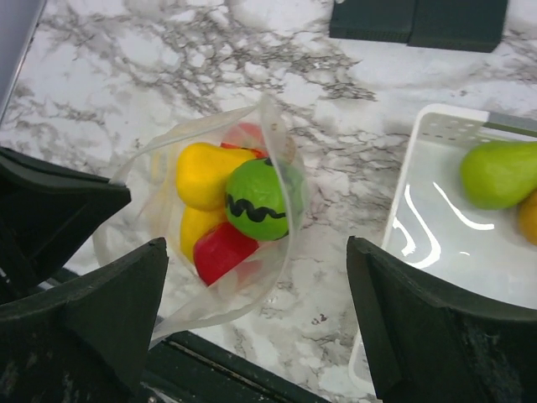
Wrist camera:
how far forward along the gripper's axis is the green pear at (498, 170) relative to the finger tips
153 mm in the pointing direction.

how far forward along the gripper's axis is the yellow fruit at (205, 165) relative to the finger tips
168 mm in the pointing direction.

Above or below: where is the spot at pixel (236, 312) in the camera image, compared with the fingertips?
The spot at pixel (236, 312) appears below the fingertips in the camera image.

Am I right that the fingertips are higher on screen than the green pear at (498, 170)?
No.

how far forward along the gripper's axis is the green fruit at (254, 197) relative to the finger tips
108 mm in the pointing direction.

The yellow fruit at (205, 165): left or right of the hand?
From what I can see, left.

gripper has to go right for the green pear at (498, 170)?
Yes

